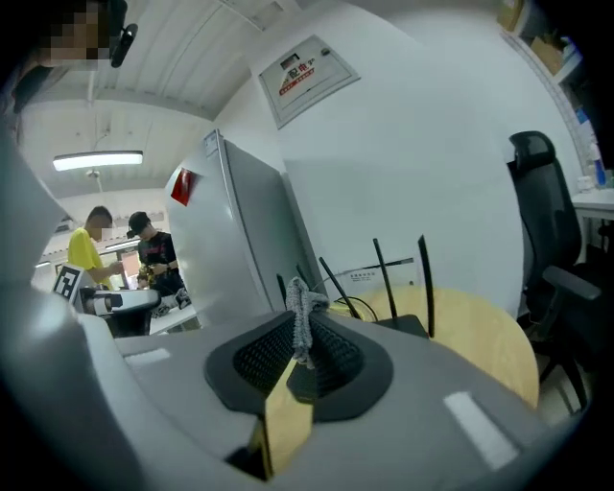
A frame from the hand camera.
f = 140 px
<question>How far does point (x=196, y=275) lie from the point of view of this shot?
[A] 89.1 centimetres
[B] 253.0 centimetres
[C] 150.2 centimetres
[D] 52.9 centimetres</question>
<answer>[D]</answer>
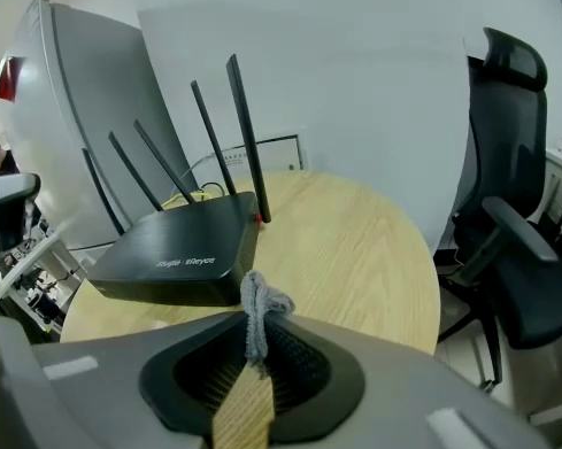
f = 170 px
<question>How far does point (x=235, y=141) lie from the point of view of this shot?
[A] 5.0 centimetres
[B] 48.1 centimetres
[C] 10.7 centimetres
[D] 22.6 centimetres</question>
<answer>[B]</answer>
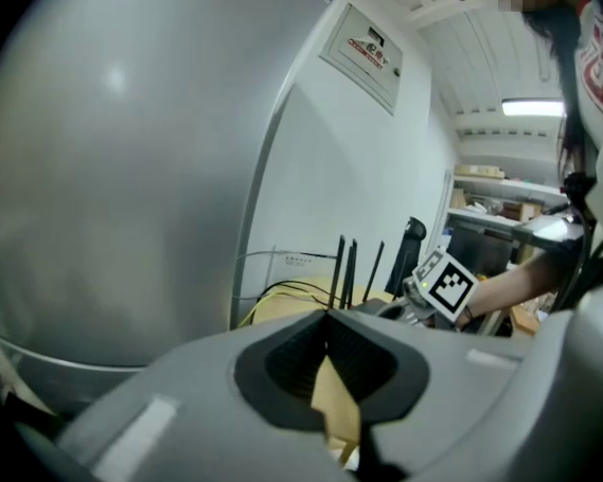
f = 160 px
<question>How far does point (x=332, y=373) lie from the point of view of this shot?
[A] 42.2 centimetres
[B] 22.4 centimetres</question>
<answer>[B]</answer>
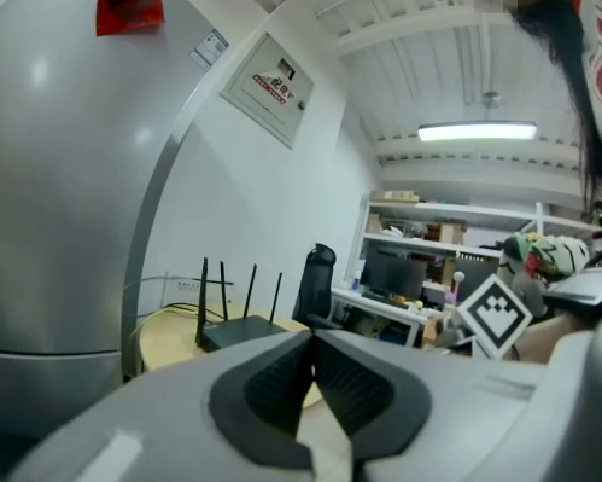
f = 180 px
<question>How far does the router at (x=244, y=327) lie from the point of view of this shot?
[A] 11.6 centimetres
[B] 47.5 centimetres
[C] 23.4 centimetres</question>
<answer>[B]</answer>
